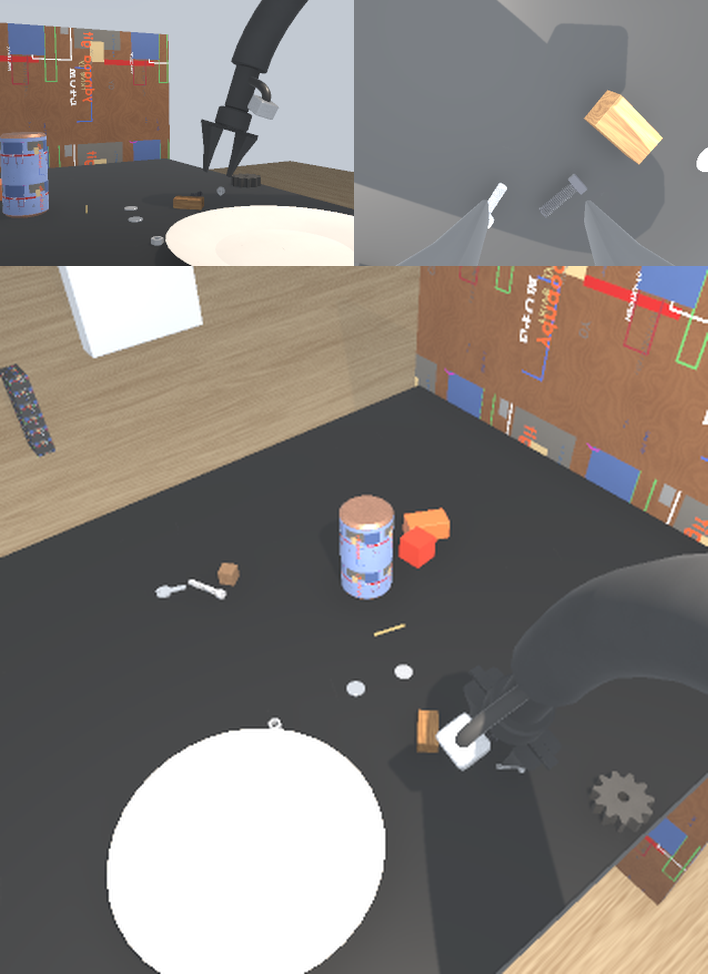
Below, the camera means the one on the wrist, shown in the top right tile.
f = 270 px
Could you estimate how far the spot at pixel 412,123 is from the camera?
a) 13.9 cm b) 21.1 cm c) 31.9 cm d) 48.3 cm
a
Could you estimate how far the block seen at 623,126 is from the camera?
a) 24.4 cm b) 15.5 cm c) 38.5 cm d) 60.7 cm
b
Could you estimate how far the bolt seen at 495,200 is from the camera?
a) 15.5 cm b) 30.5 cm
a
Could you estimate how far the spot at pixel 357,210 is from the camera?
a) 21.1 cm b) 10.1 cm c) 14.6 cm
c
Could you estimate how far the spot at pixel 608,49 is from the camera?
a) 15.4 cm b) 9.9 cm c) 6.3 cm
a
